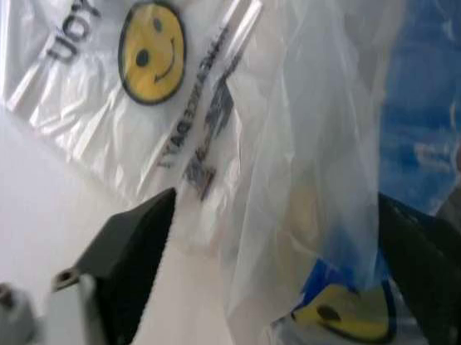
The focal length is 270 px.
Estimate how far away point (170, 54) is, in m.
0.373
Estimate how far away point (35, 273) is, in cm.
31.9
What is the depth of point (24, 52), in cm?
29.2
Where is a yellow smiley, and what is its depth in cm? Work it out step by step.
Pixel: (153, 39)
Edges: (119, 52), (185, 52)
Apparent size = 185 - 119 = 66 px
Actual size ≈ 9.3 cm
Depth = focal length · actual size / apparent size = 270 · 9.3 / 66 = 38.0 cm
